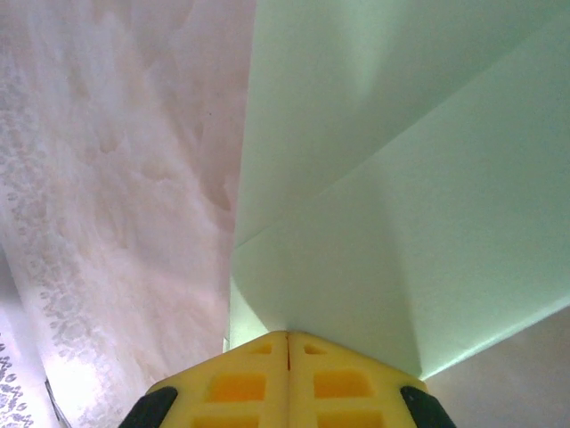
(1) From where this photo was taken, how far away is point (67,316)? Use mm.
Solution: approx. 310 mm
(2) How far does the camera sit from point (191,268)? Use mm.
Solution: approx. 120 mm
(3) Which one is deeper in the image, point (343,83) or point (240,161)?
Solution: point (240,161)
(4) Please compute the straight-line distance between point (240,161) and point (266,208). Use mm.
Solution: approx. 14 mm
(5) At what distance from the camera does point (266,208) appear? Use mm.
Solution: approx. 83 mm
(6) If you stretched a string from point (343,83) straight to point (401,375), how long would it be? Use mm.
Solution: approx. 56 mm
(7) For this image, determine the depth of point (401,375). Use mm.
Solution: approx. 67 mm
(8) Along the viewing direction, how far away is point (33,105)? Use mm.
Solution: approx. 201 mm
